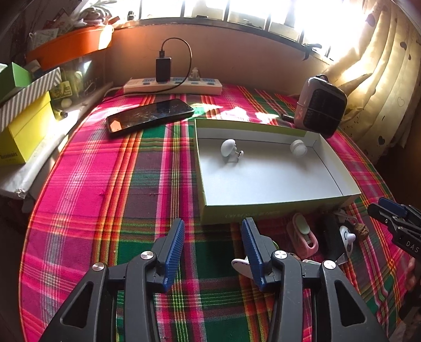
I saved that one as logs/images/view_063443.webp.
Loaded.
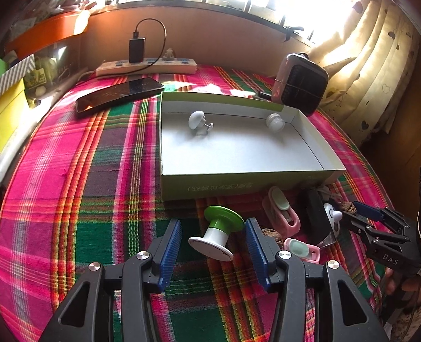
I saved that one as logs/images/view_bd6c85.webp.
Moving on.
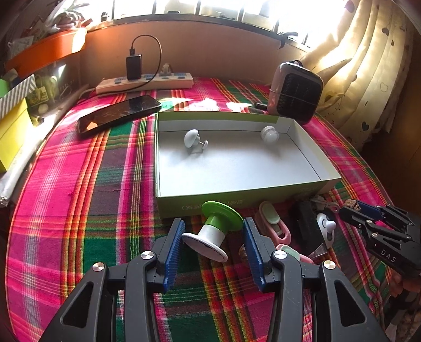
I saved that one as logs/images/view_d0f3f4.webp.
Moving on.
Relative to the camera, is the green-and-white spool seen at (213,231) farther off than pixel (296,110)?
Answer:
no
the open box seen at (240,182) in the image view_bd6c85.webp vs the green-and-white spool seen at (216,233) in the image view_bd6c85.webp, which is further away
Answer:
open box
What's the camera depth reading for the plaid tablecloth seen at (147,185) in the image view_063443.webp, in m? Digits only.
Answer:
0.188
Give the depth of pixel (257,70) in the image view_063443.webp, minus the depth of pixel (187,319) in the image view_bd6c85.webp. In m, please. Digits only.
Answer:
0.410
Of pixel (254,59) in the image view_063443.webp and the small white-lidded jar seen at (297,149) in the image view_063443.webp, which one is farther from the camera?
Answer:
pixel (254,59) in the image view_063443.webp
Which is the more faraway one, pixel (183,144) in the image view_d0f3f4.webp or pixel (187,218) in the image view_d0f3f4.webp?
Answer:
pixel (183,144) in the image view_d0f3f4.webp
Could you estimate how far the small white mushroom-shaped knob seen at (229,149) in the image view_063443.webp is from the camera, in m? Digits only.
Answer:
0.220
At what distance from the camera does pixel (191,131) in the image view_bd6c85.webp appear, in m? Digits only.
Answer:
0.211
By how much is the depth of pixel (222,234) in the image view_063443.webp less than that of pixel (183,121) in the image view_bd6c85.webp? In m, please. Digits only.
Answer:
0.062
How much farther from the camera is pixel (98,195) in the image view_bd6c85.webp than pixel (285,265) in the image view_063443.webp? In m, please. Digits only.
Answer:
0.069
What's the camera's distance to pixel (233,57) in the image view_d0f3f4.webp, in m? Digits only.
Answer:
0.478
